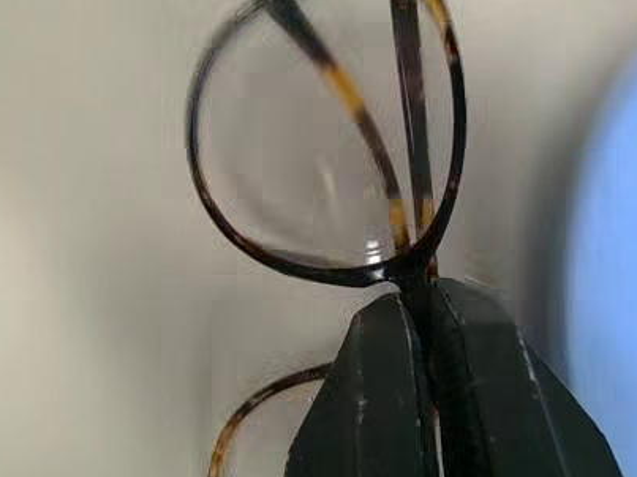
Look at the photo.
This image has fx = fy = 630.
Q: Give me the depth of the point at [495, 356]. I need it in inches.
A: 2.8
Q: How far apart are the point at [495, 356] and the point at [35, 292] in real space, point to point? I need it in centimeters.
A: 9.0
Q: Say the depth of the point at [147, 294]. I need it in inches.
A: 4.8
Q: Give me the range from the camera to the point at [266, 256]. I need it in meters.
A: 0.119
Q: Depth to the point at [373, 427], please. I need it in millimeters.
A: 64
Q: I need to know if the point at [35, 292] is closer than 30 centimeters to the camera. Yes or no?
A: yes
